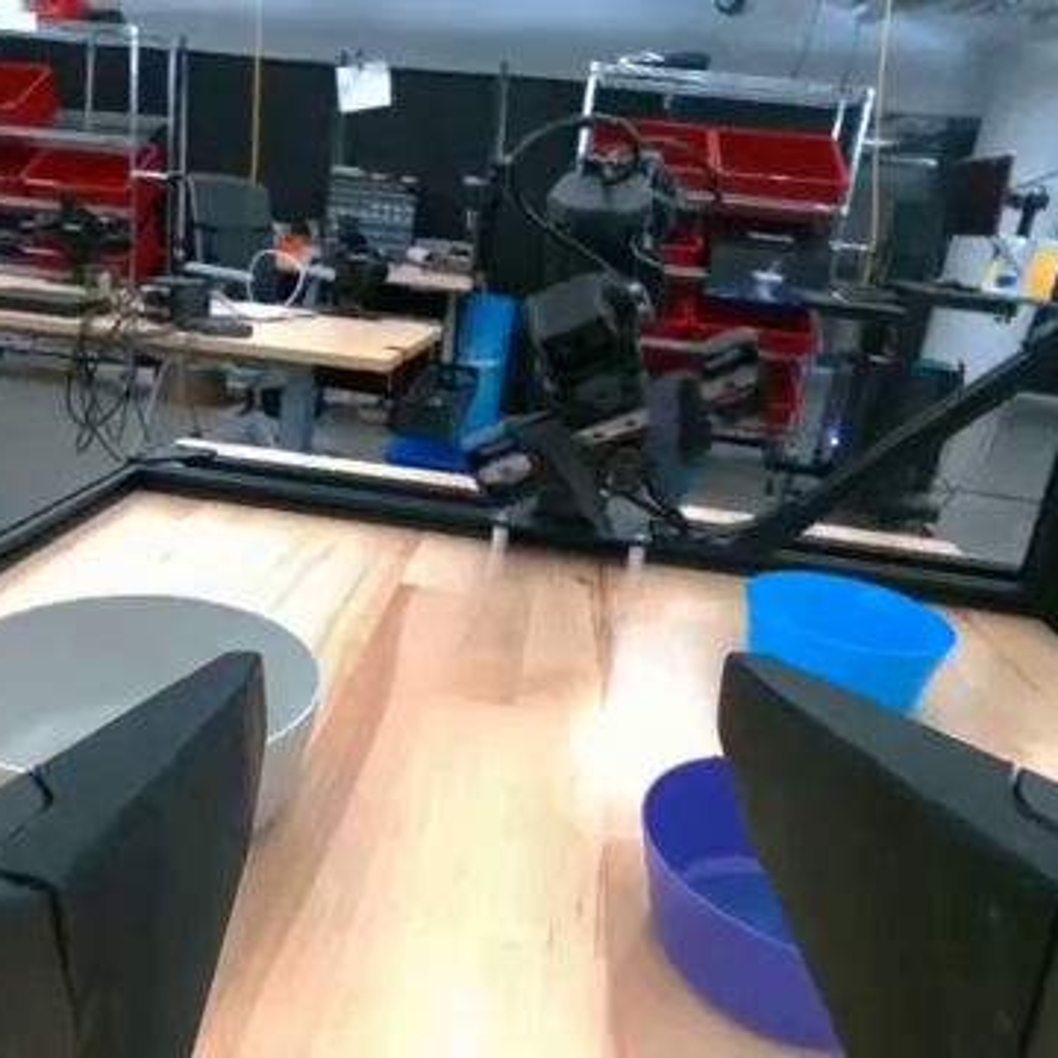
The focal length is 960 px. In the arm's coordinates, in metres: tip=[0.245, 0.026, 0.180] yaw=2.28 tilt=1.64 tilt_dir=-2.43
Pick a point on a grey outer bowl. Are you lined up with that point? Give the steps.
Grey outer bowl: pixel (48, 671)
Where the gripper would land if it went straight down: below the picture
Error right in the picture ≈ -0.161 m
Error up in the picture ≈ 0.298 m
Picture right, in the arm's axes = (cos(yaw), sin(yaw)) = (cos(2.28), sin(2.28)) = (-0.651, 0.759)
Picture up, in the arm's axes = (-sin(yaw), cos(yaw)) = (-0.759, -0.651)
Move = error right · picture right + error up · picture up = -0.161 · (-0.651, 0.759) + 0.298 · (-0.759, -0.651) = (-0.121, -0.316) m
New position = tip + move = (0.245, 0.026) + (-0.121, -0.316) = (0.124, -0.290) m
Distance to move = √((-0.121)² + (-0.316)²) = 0.338 m
Lined up (within 0.02 m)? 0.338 ≥ 0.02, so no
